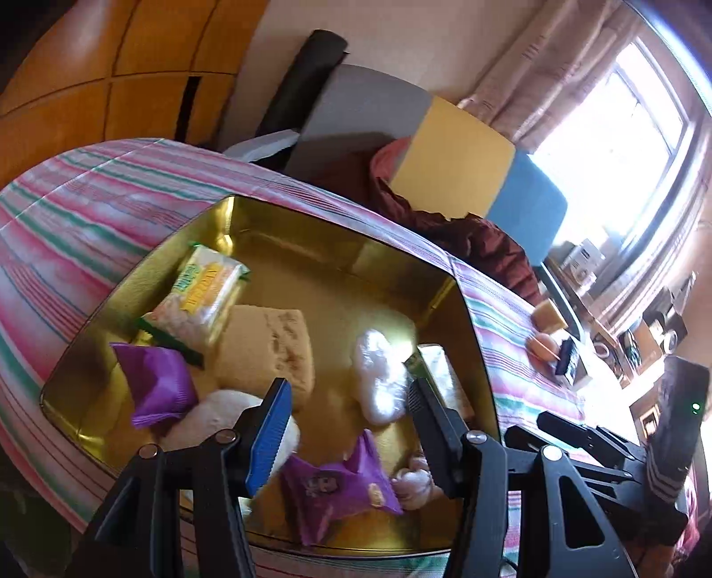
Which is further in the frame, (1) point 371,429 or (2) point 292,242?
(2) point 292,242

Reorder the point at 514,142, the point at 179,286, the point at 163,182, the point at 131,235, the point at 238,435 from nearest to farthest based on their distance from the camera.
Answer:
1. the point at 238,435
2. the point at 179,286
3. the point at 131,235
4. the point at 163,182
5. the point at 514,142

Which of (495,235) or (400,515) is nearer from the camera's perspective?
(400,515)

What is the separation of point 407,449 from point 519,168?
43.76 inches

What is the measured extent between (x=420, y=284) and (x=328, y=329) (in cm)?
13.1

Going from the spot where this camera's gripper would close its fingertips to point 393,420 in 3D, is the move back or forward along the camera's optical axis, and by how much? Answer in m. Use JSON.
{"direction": "forward", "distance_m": 0.047}

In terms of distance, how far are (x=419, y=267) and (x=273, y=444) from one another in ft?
0.843

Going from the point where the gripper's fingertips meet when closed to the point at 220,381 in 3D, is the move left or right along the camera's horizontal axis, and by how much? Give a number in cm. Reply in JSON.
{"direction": "left", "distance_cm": 7.3}

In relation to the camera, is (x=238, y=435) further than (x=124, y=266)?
No

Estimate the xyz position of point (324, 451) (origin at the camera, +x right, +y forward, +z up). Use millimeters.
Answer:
(-17, 167, -96)

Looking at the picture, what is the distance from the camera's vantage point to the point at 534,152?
0.836 m

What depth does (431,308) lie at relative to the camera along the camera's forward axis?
323 mm

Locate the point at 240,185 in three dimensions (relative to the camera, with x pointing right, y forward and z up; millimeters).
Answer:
(-172, 377, 198)

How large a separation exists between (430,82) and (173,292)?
1277 mm

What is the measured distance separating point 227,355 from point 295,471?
0.254 feet

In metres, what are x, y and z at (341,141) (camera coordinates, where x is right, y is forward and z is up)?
(-0.029, 0.840, 0.598)

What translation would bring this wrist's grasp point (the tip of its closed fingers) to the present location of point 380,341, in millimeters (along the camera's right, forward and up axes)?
(22, 61, 12)

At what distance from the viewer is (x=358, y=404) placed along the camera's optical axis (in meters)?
0.203

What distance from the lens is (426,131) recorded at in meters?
0.795

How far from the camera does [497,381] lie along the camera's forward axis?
0.290 metres

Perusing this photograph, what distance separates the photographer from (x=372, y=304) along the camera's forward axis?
29.3 centimetres

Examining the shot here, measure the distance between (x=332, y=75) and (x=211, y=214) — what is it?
0.903m

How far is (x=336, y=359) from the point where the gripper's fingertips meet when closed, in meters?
0.095

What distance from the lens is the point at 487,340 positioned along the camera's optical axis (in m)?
0.342

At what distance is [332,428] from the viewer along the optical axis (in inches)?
7.13

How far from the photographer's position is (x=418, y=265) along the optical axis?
0.299 meters

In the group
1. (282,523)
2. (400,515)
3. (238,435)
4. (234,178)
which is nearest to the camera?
(238,435)
